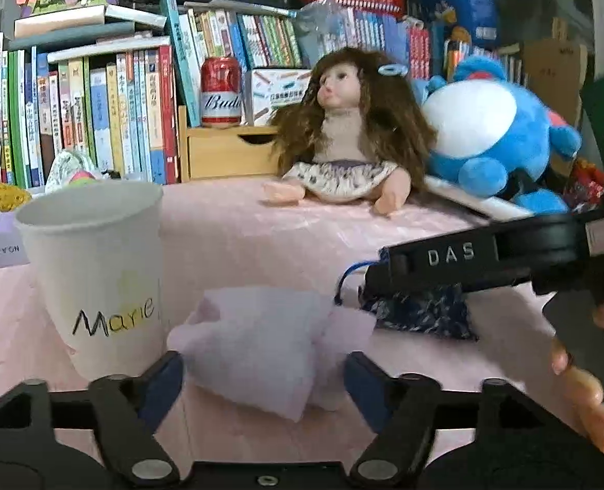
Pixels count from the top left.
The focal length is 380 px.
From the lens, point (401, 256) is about 7 inches away.
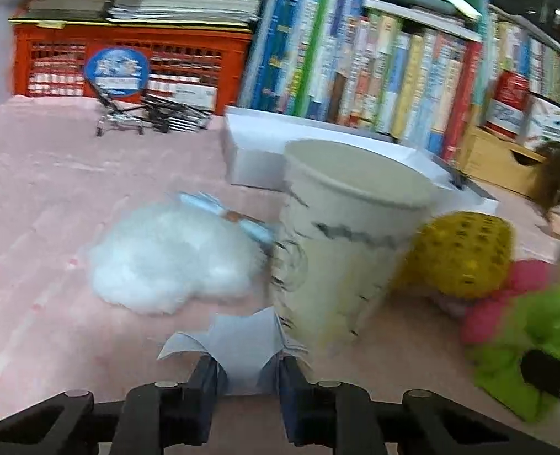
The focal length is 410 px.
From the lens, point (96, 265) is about 7 inches away.
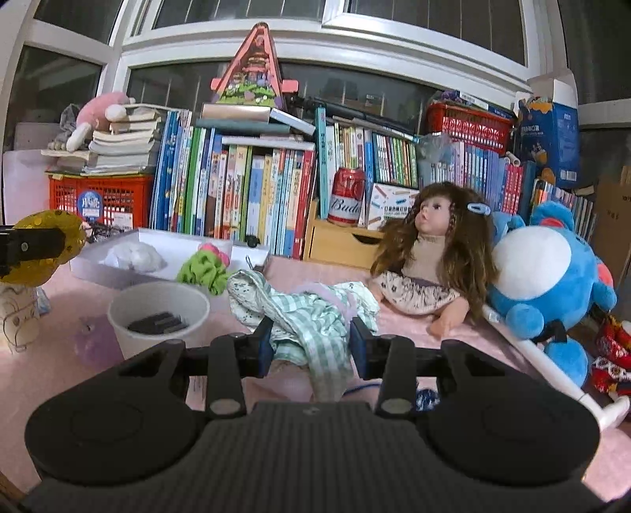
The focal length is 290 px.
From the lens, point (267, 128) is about 23 inches away.
